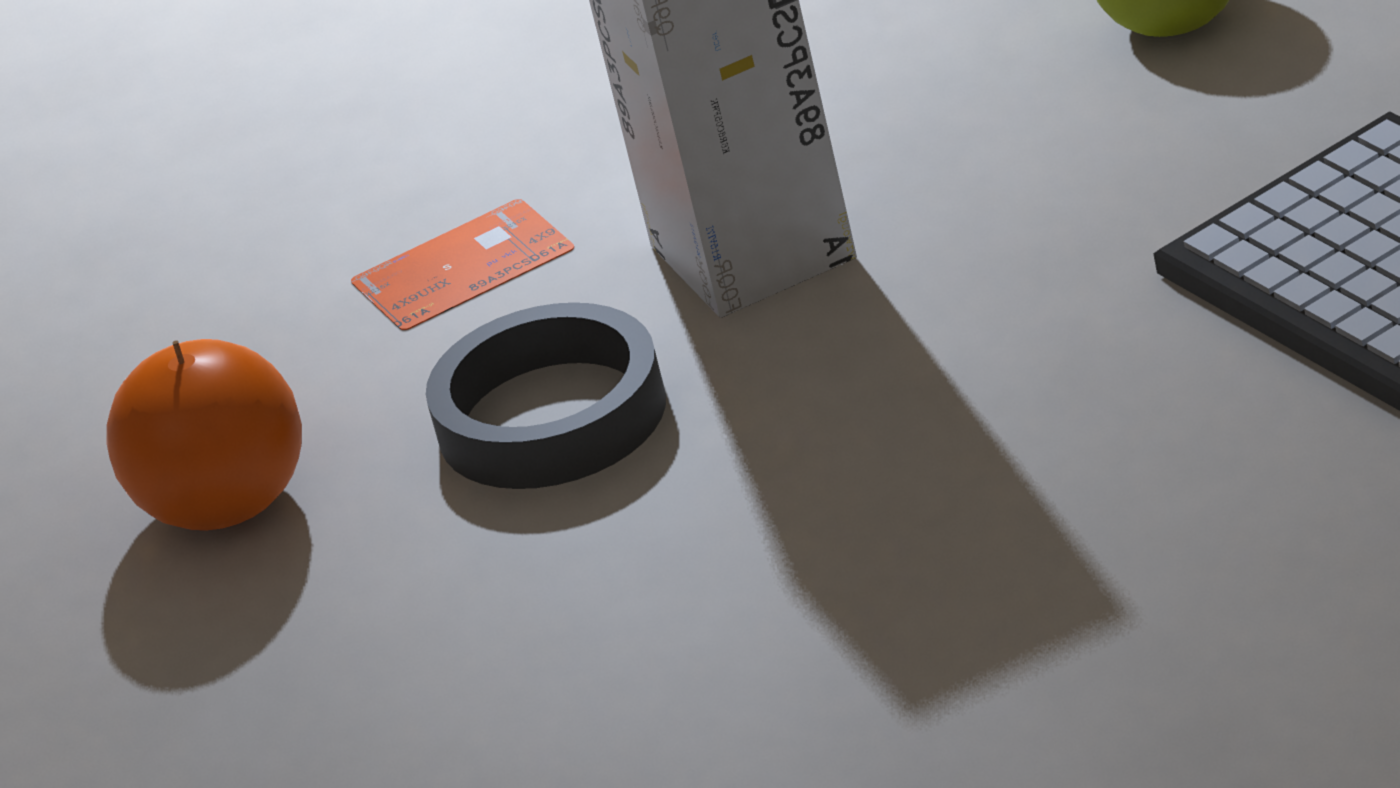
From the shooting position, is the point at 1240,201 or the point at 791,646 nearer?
the point at 791,646

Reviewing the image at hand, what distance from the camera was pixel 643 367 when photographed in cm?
226.5

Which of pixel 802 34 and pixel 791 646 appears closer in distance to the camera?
pixel 791 646

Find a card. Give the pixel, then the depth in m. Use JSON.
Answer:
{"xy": [462, 264], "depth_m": 2.398}

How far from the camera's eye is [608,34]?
7.556ft

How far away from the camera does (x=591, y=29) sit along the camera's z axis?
253.8 centimetres

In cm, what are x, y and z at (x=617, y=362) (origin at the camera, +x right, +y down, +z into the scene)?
(-3.4, -1.3, 230.6)

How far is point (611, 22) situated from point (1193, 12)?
27.5 cm

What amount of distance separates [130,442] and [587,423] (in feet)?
0.605

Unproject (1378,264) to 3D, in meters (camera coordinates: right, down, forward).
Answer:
(0.273, -0.052, 2.231)

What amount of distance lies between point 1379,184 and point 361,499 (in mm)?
437

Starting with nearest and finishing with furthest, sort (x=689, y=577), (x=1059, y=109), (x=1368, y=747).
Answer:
(x=1368, y=747), (x=689, y=577), (x=1059, y=109)

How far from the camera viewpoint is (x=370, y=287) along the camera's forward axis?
94.41 inches

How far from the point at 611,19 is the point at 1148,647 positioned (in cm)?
38.1

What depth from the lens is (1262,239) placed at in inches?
89.04

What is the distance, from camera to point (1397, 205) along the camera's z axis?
2.262 m

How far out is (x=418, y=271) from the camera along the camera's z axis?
7.876ft

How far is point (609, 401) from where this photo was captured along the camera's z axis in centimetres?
225.0
